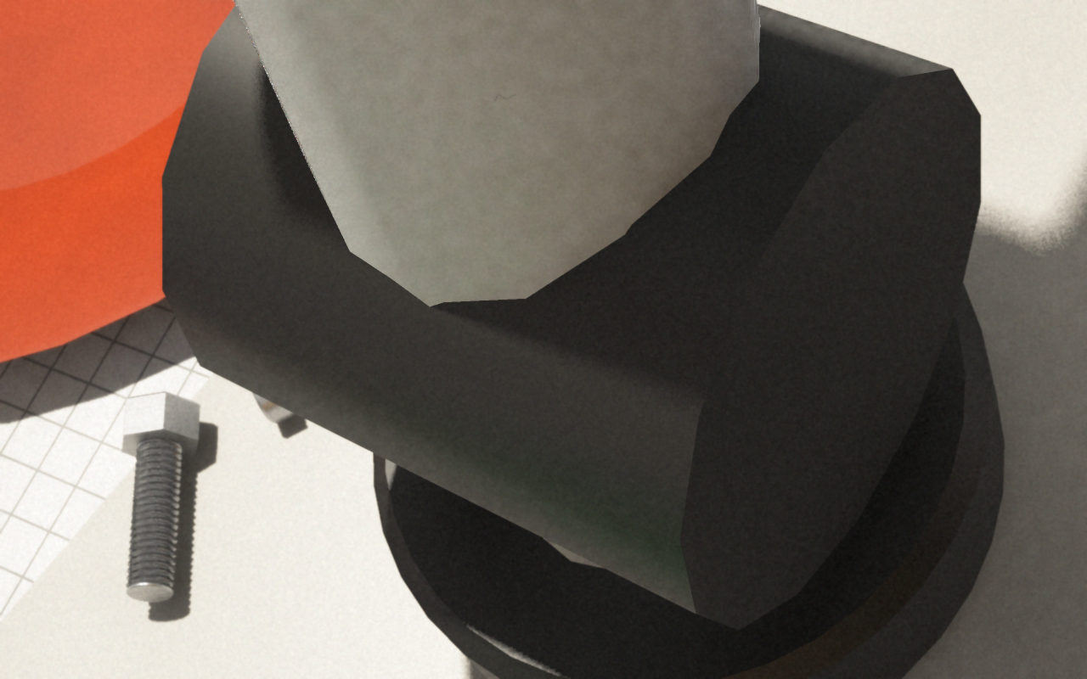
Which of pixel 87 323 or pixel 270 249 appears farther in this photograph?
pixel 87 323

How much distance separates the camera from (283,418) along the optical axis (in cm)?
43.7

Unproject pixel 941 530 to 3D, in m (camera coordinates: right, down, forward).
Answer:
(0.068, 0.033, 0.354)

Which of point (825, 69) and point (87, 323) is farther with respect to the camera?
point (87, 323)

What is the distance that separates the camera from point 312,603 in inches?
16.56

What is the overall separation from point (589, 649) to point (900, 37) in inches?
6.29

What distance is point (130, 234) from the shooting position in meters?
0.461

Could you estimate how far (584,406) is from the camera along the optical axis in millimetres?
281

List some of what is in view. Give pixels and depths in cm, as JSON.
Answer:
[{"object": "bolt", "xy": [156, 485], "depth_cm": 43.1}]

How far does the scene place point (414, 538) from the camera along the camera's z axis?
381mm

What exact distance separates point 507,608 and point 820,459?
79mm

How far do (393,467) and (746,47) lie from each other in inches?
5.52

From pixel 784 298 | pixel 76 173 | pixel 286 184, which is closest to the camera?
pixel 784 298

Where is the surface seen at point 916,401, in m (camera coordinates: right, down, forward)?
(0.062, 0.010, 0.344)

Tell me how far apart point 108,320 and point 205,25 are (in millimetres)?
88

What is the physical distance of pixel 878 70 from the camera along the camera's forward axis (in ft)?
0.935

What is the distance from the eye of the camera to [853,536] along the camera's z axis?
14.03 inches

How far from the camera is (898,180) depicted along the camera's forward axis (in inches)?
11.74
